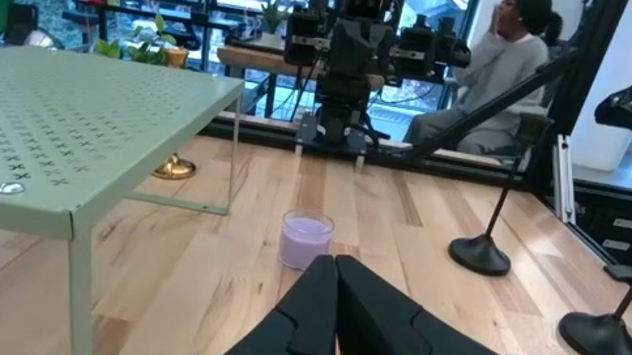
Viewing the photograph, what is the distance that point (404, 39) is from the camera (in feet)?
1.933

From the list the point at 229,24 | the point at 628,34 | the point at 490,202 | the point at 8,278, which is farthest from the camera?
the point at 229,24

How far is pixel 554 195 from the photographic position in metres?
0.727

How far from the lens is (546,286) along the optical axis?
1.584 ft

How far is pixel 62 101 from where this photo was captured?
0.291 meters

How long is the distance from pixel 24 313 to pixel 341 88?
0.553 metres

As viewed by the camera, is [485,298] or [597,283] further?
[597,283]

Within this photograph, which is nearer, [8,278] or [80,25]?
[8,278]

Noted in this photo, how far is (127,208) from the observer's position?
485 mm

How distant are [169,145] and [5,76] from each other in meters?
0.179

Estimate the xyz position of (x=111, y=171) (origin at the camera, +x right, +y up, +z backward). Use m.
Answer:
(-0.096, 0.003, -0.195)

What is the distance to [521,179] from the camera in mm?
795

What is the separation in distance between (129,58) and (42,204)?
24.45 inches

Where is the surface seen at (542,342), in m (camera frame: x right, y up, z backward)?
(0.210, -0.153, -0.388)

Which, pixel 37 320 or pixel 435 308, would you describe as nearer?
pixel 37 320

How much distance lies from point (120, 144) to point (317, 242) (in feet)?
0.755

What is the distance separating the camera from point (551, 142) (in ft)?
2.474

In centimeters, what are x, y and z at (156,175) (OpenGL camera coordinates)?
(-22.3, 0.2, -58.3)

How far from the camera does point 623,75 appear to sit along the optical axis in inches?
139.89

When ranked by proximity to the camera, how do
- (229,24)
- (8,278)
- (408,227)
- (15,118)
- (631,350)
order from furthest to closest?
(229,24)
(408,227)
(631,350)
(8,278)
(15,118)

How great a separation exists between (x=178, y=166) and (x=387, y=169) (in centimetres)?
36.9

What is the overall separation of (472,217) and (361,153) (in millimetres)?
227

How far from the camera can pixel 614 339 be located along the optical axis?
386 mm
